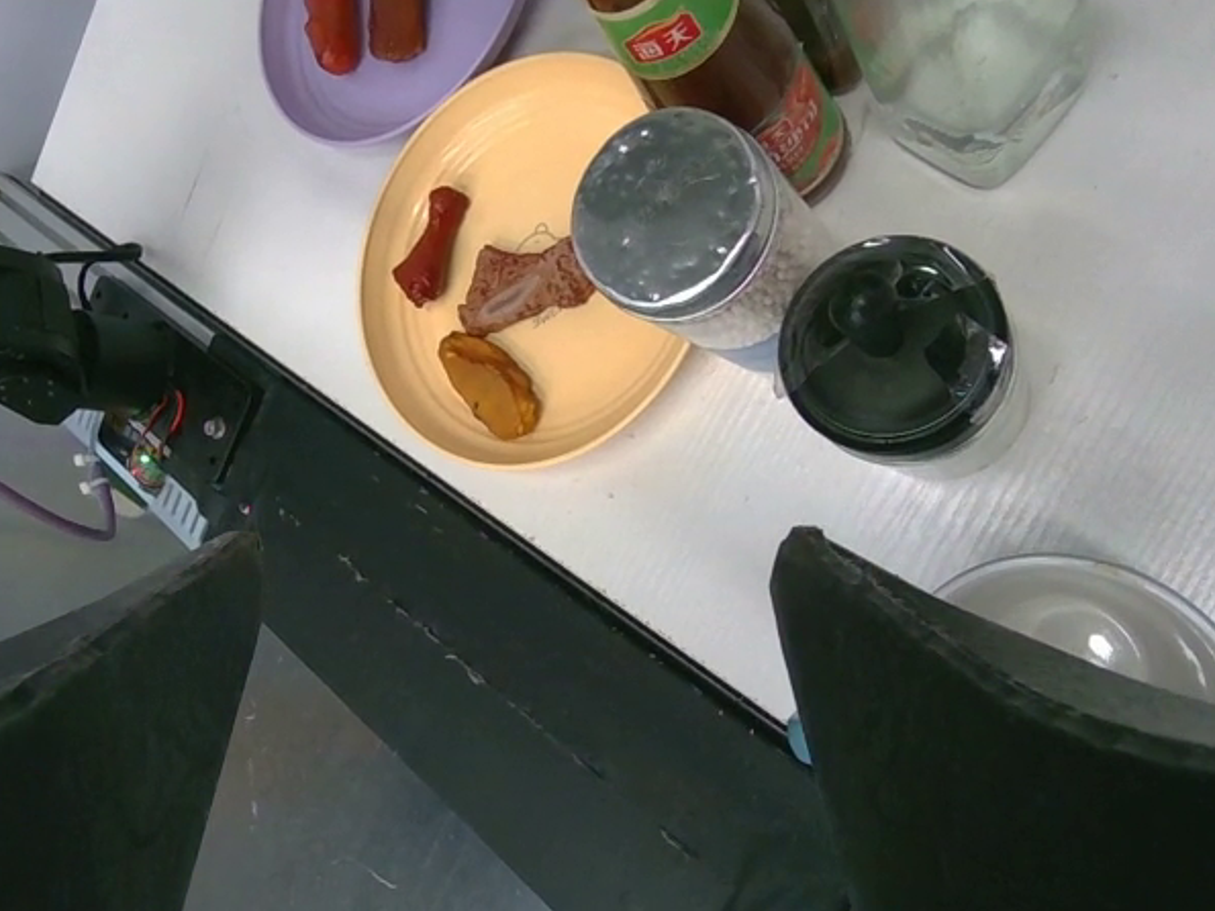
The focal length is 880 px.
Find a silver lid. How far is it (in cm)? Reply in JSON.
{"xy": [678, 197], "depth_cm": 24.0}
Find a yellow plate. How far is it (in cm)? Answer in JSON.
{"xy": [515, 133], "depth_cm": 44.7}
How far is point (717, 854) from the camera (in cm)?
36.9
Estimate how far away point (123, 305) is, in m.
0.622
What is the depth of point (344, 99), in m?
0.522
